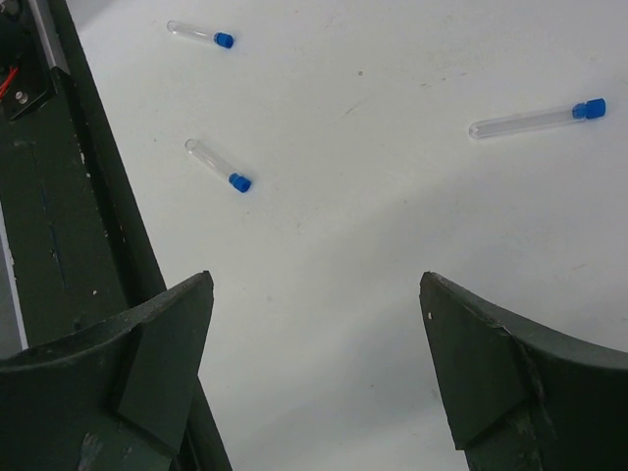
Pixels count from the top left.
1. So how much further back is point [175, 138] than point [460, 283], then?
Around 4.5 inches.
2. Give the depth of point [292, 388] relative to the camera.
Around 11.5 inches.
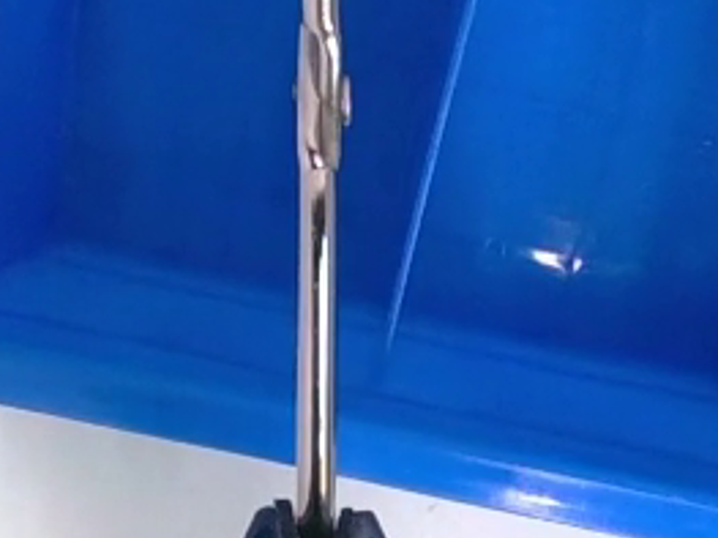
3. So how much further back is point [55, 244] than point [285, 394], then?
Around 2.6 inches.
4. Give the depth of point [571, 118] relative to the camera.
Around 9.6 inches.
